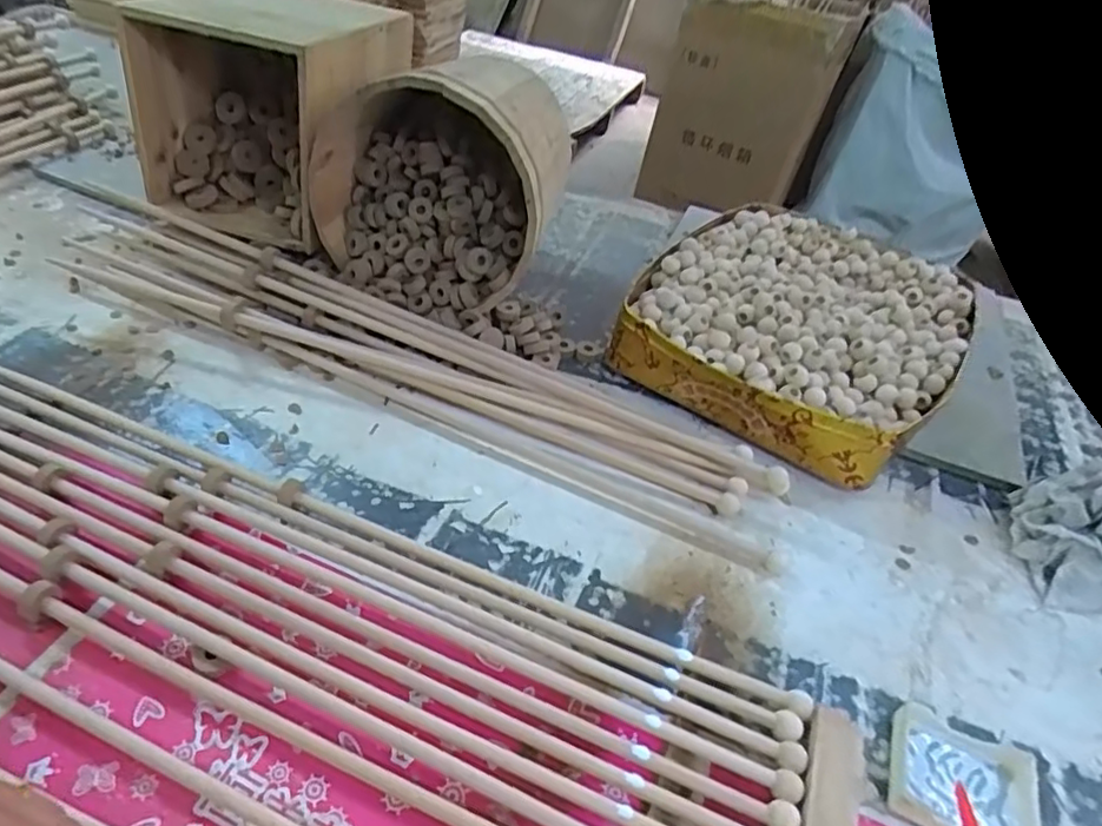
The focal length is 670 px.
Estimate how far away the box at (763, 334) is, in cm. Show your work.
Opposite edges: (654, 259), (943, 404)
Real size ≈ 34.2 cm
Size in pixels = sqrt((943 - 654)^2 + (404 - 259)^2) = 323 px
Distance = focal length * real size / size in pixels = 670 * 34.2 / 323 = 70.9 cm
